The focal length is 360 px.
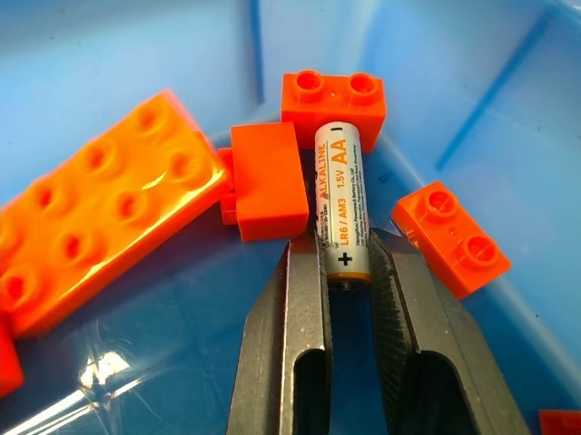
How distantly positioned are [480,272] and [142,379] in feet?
0.31

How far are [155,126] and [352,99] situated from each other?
6.0 cm

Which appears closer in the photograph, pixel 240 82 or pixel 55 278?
pixel 55 278

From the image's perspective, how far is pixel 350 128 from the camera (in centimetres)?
11.2

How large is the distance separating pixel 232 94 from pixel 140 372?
0.09m

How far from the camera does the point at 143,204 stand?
8.7cm

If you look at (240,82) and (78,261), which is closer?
(78,261)

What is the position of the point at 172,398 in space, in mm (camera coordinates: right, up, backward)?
(-28, -46, -90)

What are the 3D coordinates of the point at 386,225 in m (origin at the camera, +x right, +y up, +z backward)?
(0.033, -0.003, -0.116)

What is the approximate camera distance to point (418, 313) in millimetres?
64

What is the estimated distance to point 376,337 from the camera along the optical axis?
0.277ft

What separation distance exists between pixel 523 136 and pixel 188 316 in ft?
0.33

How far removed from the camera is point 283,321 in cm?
6.5

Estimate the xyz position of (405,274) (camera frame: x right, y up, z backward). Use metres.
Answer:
(0.024, -0.012, -0.073)

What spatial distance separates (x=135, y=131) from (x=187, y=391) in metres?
0.07

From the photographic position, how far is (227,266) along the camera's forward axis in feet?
0.34

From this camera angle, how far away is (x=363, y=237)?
3.72 inches

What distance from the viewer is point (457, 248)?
3.89 inches

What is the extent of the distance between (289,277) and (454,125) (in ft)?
0.24

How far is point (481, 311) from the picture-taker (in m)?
0.11
